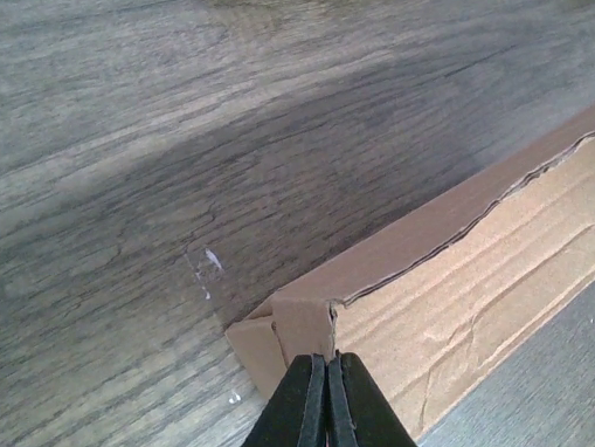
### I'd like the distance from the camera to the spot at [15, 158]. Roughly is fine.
Roughly 8 in

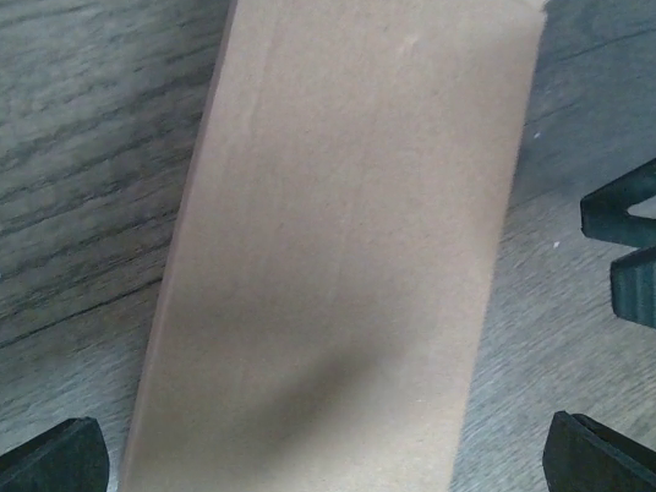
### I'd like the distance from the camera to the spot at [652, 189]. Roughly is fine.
Roughly 7 in

